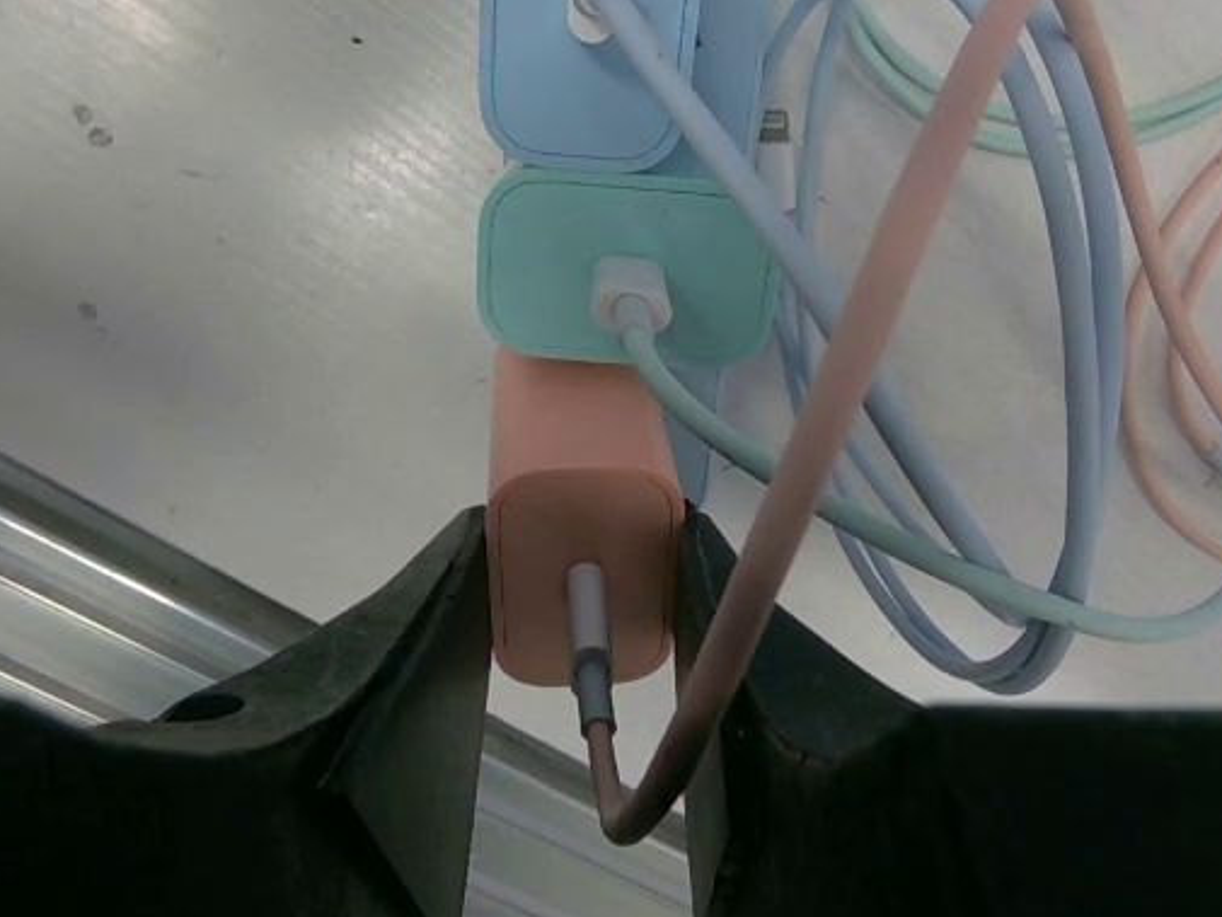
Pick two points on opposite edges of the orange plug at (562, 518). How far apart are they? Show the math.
Actual size ≈ 2.6 cm
Opposite edges: (487, 515), (680, 523)
Apparent size = √((680 - 487)² + (523 - 515)²) = 193 px
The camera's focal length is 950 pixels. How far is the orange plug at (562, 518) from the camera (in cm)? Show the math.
Depth = focal length × actual size / apparent size = 950 × 2.6 / 193 = 12.8 cm
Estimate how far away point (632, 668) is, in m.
0.139
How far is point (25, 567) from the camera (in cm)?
23.4
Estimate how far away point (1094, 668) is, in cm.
24.8
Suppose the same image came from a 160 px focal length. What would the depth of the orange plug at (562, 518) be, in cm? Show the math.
Depth = focal length × actual size / apparent size = 160 × 2.6 / 193 = 2.2 cm
